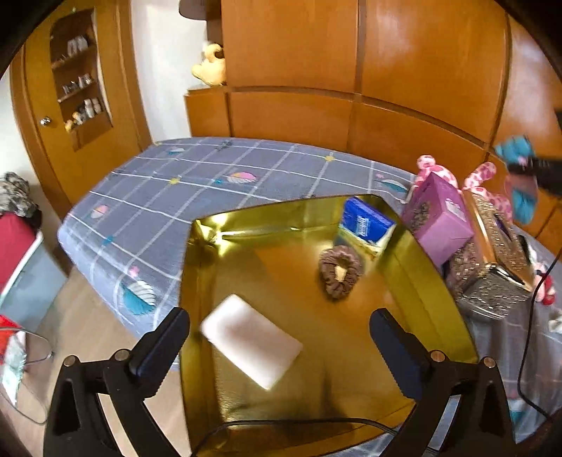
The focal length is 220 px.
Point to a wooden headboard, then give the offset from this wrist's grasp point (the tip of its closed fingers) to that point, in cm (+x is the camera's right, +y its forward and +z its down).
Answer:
(351, 123), offset (19.1, 35.1, -35.5)

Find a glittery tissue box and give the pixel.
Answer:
(491, 267)

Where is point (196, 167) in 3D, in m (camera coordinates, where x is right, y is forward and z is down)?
(-0.208, 0.494, -0.194)

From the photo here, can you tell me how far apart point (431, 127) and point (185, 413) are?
675mm

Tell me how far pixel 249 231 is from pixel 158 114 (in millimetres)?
1709

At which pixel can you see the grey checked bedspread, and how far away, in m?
(158, 197), 0.416 m

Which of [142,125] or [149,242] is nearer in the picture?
[149,242]

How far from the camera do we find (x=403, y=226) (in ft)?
0.845

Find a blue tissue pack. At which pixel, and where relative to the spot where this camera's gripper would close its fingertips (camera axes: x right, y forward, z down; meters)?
(365, 221), offset (0.115, 0.139, -0.066)

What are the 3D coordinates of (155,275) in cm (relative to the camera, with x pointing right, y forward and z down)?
(-17.9, 27.5, 4.4)

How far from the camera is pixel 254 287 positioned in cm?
26.2

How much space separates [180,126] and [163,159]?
108.7cm

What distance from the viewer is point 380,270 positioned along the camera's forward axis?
269mm

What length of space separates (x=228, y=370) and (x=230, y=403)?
0.121 ft

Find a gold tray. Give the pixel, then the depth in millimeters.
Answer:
(210, 281), 270 millimeters

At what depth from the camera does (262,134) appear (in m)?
0.616

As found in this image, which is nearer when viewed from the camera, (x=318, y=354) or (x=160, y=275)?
(x=318, y=354)

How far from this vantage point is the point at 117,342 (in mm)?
680

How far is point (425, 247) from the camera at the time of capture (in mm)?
238

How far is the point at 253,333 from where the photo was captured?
0.664ft

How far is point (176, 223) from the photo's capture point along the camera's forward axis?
352 millimetres

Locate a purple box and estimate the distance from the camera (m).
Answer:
[439,214], 0.204 m

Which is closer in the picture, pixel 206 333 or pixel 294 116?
pixel 206 333
